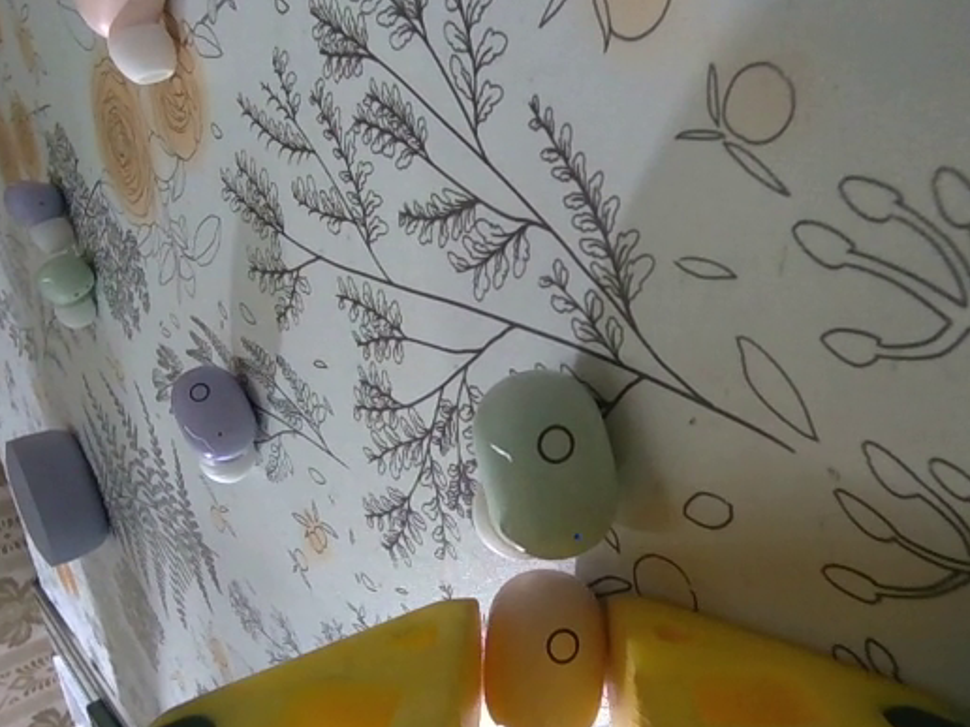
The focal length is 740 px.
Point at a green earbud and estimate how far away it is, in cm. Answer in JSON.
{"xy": [540, 463], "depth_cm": 7.8}
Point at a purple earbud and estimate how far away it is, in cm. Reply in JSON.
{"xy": [213, 416], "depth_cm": 15.5}
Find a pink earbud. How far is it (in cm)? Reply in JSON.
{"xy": [542, 660], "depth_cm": 8.7}
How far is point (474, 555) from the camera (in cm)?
11.5
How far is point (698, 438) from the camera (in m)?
0.08
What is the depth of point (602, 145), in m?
0.08
